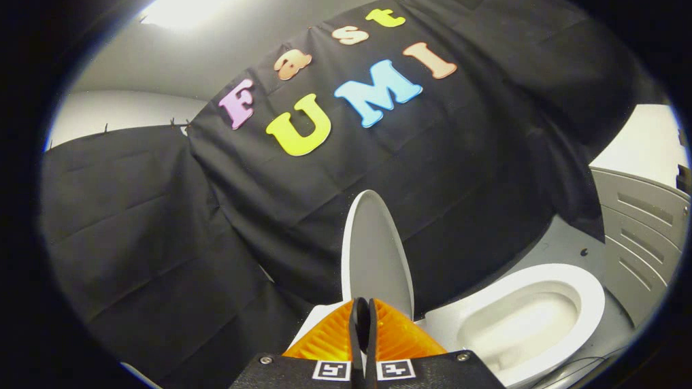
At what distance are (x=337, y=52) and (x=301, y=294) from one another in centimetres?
152.3

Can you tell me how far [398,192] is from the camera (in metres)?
1.005

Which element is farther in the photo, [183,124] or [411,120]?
[183,124]

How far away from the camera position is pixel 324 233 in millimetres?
1033

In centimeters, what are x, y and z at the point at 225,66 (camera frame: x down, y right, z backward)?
(-165.8, -137.3, -181.4)

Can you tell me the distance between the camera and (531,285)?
0.334 meters

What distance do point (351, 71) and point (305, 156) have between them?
0.561 m

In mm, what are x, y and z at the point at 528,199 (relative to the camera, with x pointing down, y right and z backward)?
(13, 995, -927)

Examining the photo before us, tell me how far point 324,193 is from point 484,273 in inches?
39.87

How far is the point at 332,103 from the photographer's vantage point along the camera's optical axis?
39.90 inches

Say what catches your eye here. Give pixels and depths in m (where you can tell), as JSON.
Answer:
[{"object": "open bowl", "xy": [519, 325], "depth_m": 0.270}, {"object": "drawer cabinet", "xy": [644, 226]}, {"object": "black cloth wall", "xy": [144, 226]}, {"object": "thin cable", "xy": [587, 358]}, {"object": "white toilet lid", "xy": [375, 254]}, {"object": "white seat", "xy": [590, 297]}]

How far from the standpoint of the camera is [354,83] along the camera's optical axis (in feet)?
3.233

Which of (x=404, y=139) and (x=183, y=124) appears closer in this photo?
(x=404, y=139)

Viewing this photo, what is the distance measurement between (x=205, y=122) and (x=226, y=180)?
1.680ft

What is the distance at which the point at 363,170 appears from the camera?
3.328 feet

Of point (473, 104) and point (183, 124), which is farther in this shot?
point (183, 124)

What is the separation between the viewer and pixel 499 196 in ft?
3.119

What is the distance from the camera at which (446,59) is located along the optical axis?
907 millimetres
